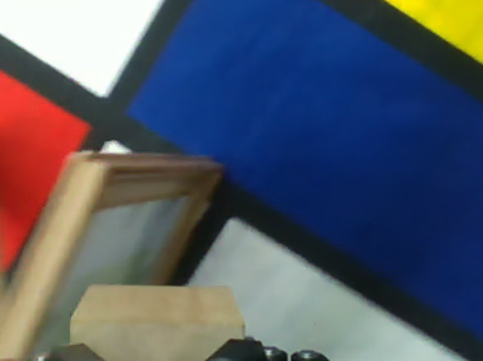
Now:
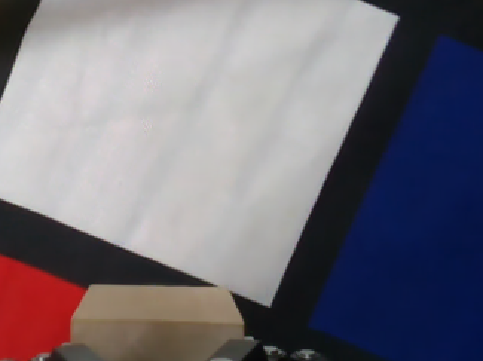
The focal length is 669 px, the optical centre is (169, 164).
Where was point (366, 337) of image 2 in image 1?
[158, 127]
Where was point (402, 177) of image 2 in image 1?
[194, 29]
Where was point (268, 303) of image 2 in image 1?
[102, 95]
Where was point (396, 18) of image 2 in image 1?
out of view
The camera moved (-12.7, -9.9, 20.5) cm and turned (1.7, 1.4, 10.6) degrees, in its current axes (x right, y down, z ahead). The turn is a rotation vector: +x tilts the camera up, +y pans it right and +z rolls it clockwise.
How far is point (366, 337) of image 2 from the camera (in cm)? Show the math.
In image 1: (158, 127)
Lens distortion: small
Without the rotation = (158, 127) rotated by (-1.7, -1.4, -10.6) degrees = (137, 151)
Parallax in x = 137 - 366 = -229 px
Pixels from centre = 137 - 169 = -32 px
Depth = (focal length * move right - pixels from centre * move ahead) / parallax = (669 * (-12.7) - (-32) * 20.5) / (-229) = (-8496.3 - (-656)) / (-229) = -7840.3 / (-229) = 34.2 cm
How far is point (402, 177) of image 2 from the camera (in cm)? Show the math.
In image 1: (194, 29)
Lens distortion: small
Without the rotation = (194, 29) rotated by (-1.7, -1.4, -10.6) degrees = (154, 49)
Parallax in x = 154 - 402 = -248 px
Pixels from centre = 154 - 169 = -15 px
Depth = (focal length * move right - pixels from centre * move ahead) / parallax = (669 * (-12.7) - (-15) * 20.5) / (-248) = (-8496.3 - (-307.5)) / (-248) = -8188.8 / (-248) = 33.0 cm
